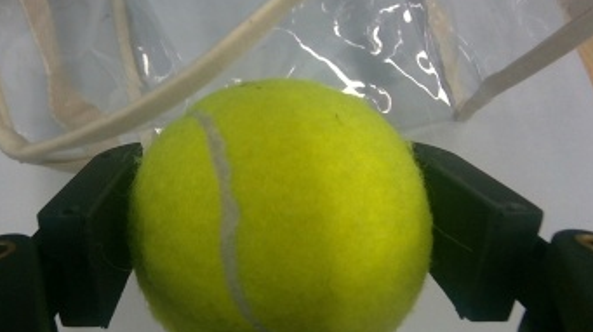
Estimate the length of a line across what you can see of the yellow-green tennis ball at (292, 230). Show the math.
Physical span ~ 6.4 cm
Endpoints: (131, 230), (430, 230)
Span in the image = 430 - 131 = 299 px
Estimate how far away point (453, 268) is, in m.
0.08
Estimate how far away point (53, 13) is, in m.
0.31
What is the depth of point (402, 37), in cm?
29.8
